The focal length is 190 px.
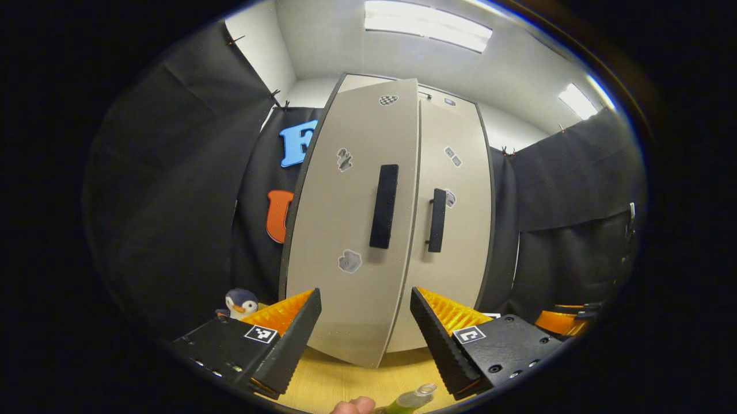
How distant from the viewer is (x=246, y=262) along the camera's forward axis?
0.58 metres

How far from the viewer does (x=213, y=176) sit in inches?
19.13

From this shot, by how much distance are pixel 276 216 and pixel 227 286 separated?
404 mm

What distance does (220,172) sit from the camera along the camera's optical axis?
1.689ft

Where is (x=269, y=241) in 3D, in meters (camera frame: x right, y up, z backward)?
(-0.356, -0.132, -0.592)

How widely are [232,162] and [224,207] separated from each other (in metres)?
0.21

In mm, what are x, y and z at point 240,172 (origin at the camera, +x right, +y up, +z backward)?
(-524, 174, -617)

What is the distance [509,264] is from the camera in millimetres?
457

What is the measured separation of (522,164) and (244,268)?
107.1cm

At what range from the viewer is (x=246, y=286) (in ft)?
1.85

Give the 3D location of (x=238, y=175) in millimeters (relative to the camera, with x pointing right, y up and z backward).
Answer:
(-529, 161, -604)

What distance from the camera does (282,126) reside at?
67.6cm

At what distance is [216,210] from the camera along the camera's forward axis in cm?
51.0

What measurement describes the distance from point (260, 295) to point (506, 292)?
0.91 meters

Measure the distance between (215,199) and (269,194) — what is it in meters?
0.22

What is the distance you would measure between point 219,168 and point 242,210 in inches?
8.30

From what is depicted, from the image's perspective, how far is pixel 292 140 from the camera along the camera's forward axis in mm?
640

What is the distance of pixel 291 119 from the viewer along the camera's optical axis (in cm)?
68.2
